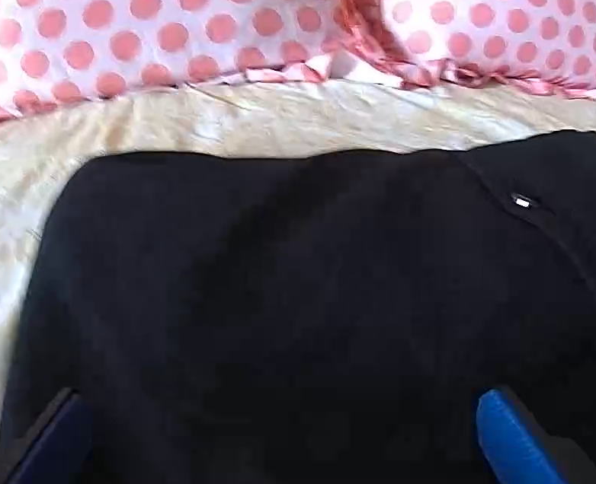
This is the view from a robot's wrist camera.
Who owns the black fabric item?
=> The photo can't tell me who owns it.
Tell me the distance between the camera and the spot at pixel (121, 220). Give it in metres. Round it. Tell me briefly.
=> Estimated at 0.18 m.
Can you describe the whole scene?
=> A large piece of black fabric, possibly a garment, lies spread out on a cream-colored surface that looks like bedding. Behind it are white cushions with pink polka dots and ruffled pink edges. Two gripper fingertips show at the lower corners, the right one bright blue and the left one dark.
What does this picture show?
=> It shows a black piece of cloth laid out on a pale, bed-like surface in front of polka-dot cushions, with gripper tips at the bottom corners.
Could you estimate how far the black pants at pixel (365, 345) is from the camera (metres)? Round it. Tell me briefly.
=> 0.15 m, roughly.
